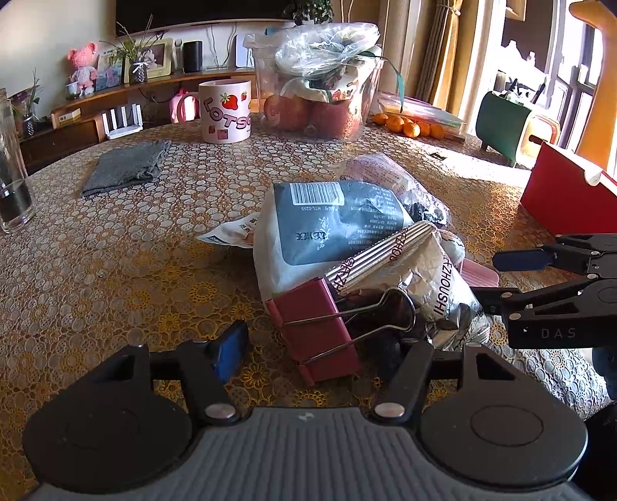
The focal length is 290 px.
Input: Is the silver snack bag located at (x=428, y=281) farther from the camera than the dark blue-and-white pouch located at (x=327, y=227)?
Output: no
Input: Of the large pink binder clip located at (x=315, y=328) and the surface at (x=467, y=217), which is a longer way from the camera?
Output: the surface at (x=467, y=217)
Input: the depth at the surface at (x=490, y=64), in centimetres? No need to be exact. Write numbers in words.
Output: one hundred nineteen centimetres
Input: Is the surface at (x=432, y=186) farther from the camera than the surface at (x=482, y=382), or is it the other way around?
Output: the surface at (x=432, y=186)
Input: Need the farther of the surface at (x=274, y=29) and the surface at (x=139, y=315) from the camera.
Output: the surface at (x=274, y=29)
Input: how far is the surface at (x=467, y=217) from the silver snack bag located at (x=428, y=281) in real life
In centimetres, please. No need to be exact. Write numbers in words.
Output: twenty-one centimetres
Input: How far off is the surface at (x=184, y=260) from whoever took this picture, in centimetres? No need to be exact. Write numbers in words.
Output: twenty-one centimetres
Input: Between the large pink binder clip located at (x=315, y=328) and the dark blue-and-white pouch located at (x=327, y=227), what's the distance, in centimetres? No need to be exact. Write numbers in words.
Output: six centimetres
